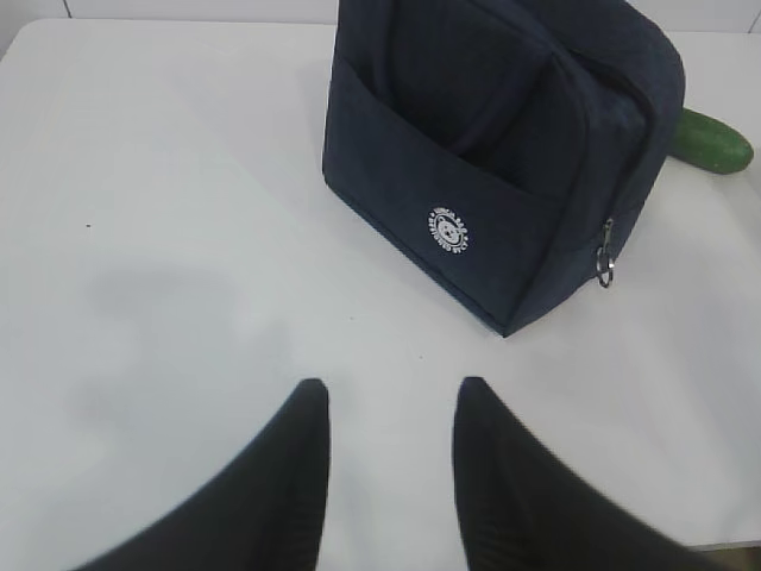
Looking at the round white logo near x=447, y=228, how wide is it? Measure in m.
Somewhere near 0.034 metres.

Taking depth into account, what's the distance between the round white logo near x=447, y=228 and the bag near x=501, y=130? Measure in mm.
Somewhere around 82 millimetres.

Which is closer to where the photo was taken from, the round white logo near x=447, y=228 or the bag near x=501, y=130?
The bag is closer to the camera.

